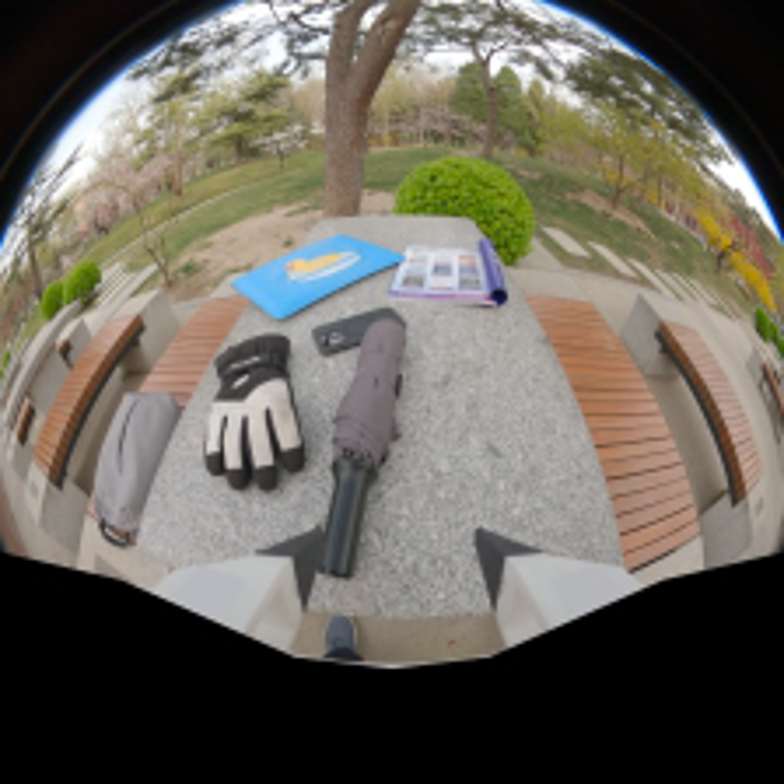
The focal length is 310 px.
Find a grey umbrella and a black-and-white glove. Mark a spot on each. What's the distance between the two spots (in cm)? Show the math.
Grey umbrella: pixel (365, 425), depth ≈ 30.6 cm
Black-and-white glove: pixel (253, 425), depth ≈ 32.1 cm
Difference across the image ≈ 13.0 cm
Depth difference = 32.1 - 30.6 = 1.5 cm
Distance = √(difference across the image² + depth difference²) = √(13.0² + 1.5²) = 13.1 cm
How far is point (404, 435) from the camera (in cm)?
35.7
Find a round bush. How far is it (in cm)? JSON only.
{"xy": [474, 190], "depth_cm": 154.9}
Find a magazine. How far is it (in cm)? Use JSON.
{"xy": [425, 271], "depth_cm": 63.4}
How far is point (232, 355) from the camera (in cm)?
40.4
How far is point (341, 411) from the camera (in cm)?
32.5
